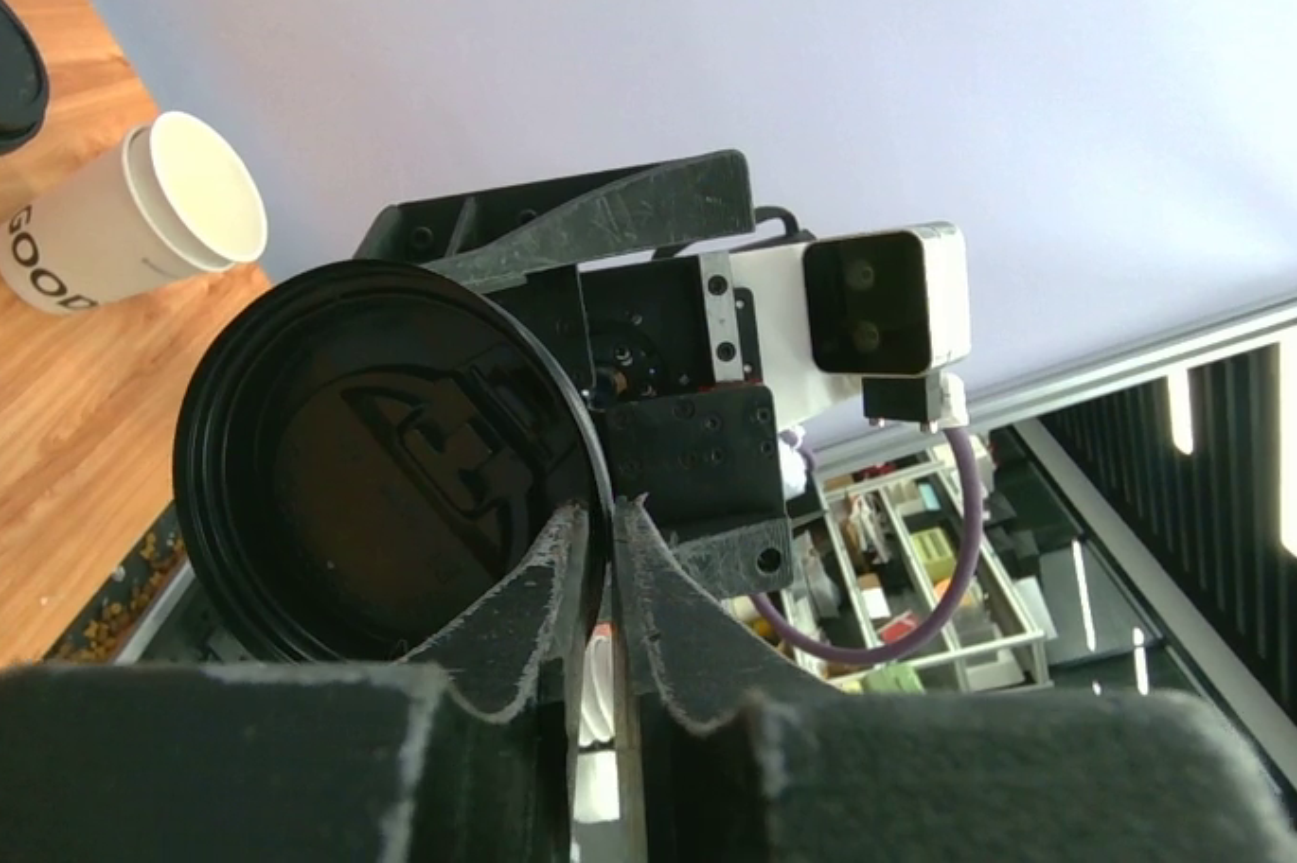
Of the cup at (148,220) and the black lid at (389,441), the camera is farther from the cup.
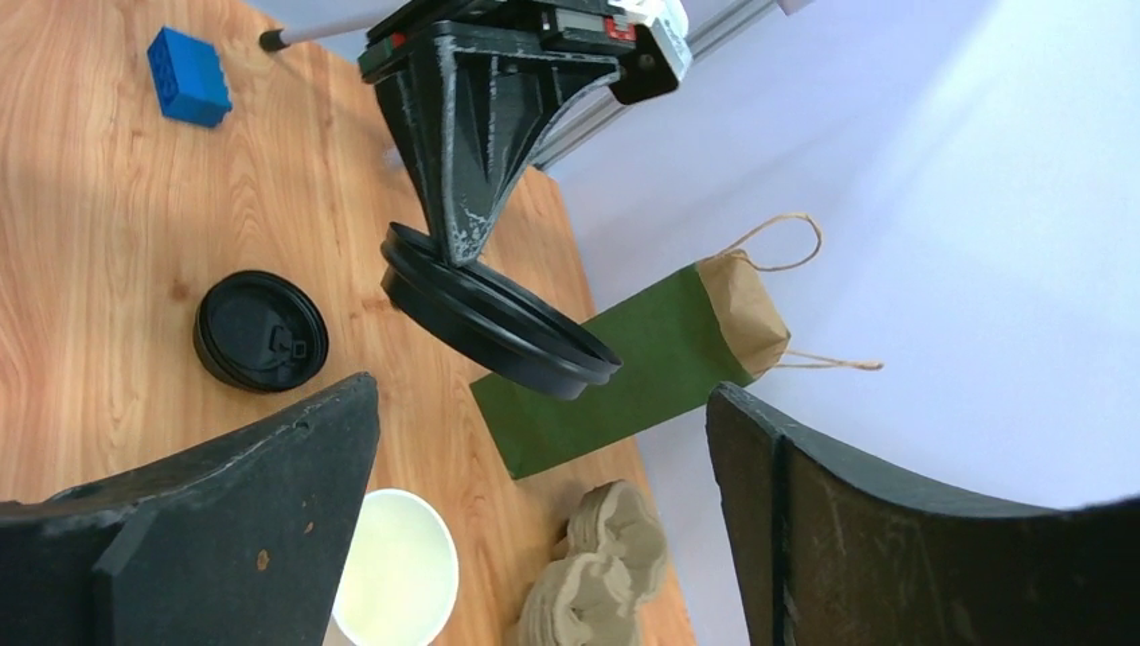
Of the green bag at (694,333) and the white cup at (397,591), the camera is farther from the green bag.
